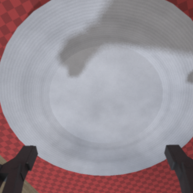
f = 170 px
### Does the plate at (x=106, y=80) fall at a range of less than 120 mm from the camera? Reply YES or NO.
NO

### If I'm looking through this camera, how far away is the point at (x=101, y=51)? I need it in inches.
7 in from the camera.

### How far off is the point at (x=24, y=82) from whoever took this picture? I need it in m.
The camera is 0.18 m from the point at (x=24, y=82).

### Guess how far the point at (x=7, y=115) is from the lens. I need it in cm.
It's 19 cm away.

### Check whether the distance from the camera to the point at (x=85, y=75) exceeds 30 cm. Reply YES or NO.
NO

